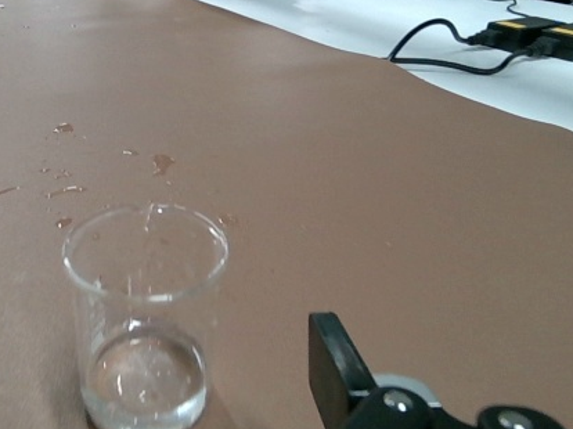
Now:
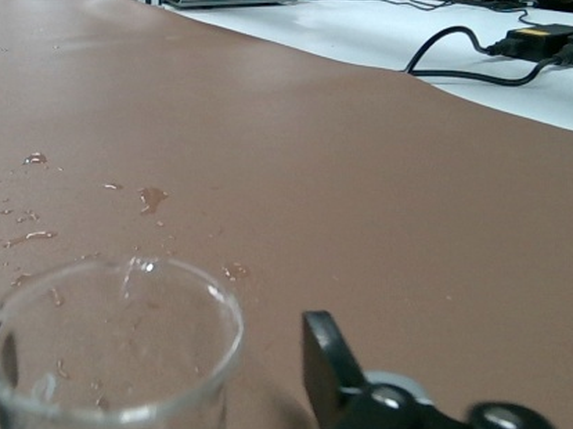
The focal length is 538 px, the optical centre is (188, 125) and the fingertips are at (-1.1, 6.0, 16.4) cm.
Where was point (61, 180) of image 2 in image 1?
[87, 146]
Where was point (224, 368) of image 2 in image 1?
[216, 274]
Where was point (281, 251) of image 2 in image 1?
[264, 206]
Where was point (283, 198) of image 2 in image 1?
[269, 166]
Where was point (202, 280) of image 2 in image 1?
[201, 220]
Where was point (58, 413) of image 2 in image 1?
[107, 293]
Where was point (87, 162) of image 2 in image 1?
[107, 132]
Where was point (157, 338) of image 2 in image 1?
[168, 258]
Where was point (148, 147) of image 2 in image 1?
[158, 120]
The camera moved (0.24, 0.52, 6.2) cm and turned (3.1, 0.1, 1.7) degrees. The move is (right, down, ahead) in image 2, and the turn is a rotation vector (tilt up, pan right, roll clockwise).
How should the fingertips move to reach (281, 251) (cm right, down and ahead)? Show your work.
Match in image 1: (264, 206)
Lens distortion: small
With the camera's turn undone = (264, 206) rotated by (-3.1, -0.1, -1.7) degrees = (267, 234)
Shift in y = 234 − 251 = -17 px
Pixels from centre = 234 − 125 = 109 px
Depth = (focal length × move down − pixels from centre × move ahead) / shift = (538 × 0.52 − 109 × 6.2) / (-17) = (279.76 − 675.8) / (-17) = -396.04 / (-17) = 23.3 cm
Right of the camera = (x − centre x) × depth / focal length = (281 − 188) × 23.3 / 538 = 4.0 cm
Down from the camera = (y − centre y) × depth / focal length = (251 − 125) × 23.3 / 538 = 5.5 cm
From the fingertips = (right, down, depth) − fingertips = (4.0, 5.5, 23.3) − (-1.1, 6.0, 16.4) = (5.1, -0.5, 6.9) cm
If I closed now, would that point be between the fingertips? no
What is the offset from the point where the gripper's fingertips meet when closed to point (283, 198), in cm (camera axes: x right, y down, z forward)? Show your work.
Match in image 1: (269, 166)
Lens distortion: small
With the camera's turn undone = (269, 166) rotated by (-3.1, -0.1, -1.7) degrees = (270, 193)
Shift in x = 270 − 283 = -13 px
Pixels from centre = 270 − 188 = 82 px
Depth = (focal length × move right − pixels from centre × move ahead) / shift = (538 × 0.24 − 82 × 6.2) / (-13) = (129.12 − 508.4) / (-13) = -379.28 / (-13) = 29.2 cm
Right of the camera = (x − centre x) × depth / focal length = (283 − 188) × 29.2 / 538 = 5.2 cm
Down from the camera = (y − centre y) × depth / focal length = (198 − 125) × 29.2 / 538 = 4.0 cm
From the fingertips = (right, down, depth) − fingertips = (5.2, 4.0, 29.2) − (-1.1, 6.0, 16.4) = (6.3, -2.0, 12.8) cm
If I closed now, would that point be between the fingertips? no
